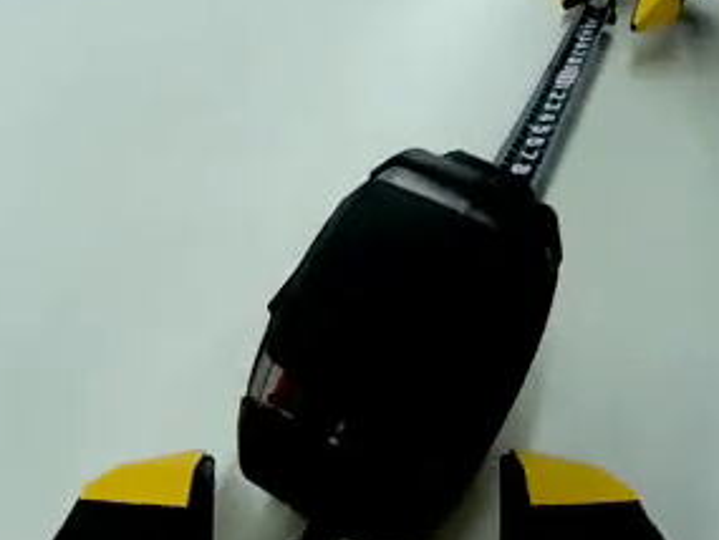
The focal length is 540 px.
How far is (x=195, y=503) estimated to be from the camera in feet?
0.304

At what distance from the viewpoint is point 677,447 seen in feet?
0.490

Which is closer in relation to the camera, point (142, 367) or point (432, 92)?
point (142, 367)

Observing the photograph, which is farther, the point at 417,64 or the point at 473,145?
the point at 417,64

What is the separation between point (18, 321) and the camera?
153 millimetres

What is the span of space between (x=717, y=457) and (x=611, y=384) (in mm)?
51

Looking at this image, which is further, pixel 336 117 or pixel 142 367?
pixel 336 117

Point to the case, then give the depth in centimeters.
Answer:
(407, 336), 8.1 centimeters

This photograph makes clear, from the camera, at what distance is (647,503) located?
13.9cm

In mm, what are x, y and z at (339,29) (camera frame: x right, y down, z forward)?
(-12, -129, 265)

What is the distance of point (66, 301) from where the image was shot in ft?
0.525

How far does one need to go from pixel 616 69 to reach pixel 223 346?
0.270m

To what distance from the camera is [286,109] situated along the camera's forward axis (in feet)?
0.728

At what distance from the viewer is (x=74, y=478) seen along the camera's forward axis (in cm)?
12.9

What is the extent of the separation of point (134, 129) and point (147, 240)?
0.061 meters

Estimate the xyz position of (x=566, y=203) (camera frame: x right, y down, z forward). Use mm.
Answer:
(85, -27, 207)

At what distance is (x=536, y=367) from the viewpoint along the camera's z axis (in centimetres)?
16.5

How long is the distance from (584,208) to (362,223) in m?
0.155
